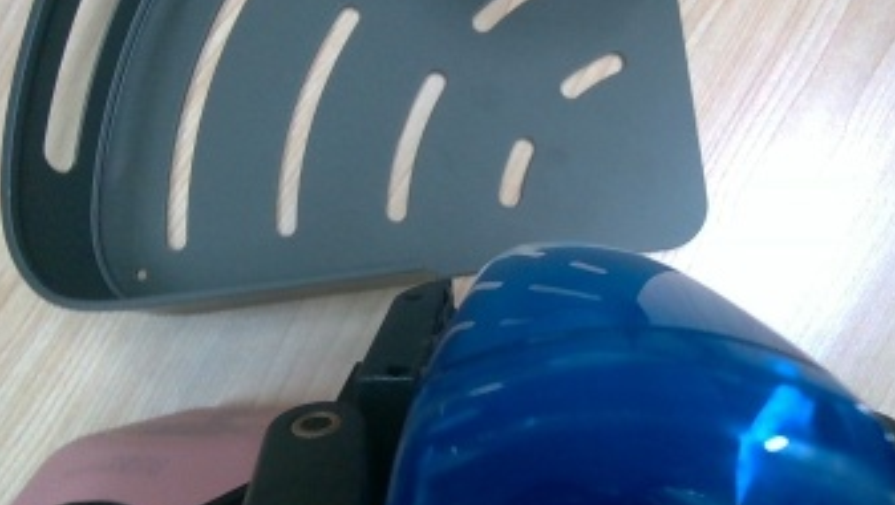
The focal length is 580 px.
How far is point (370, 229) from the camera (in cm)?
21.0
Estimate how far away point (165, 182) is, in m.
0.209
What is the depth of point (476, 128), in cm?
21.0
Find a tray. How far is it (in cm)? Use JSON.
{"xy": [577, 179], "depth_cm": 20.9}
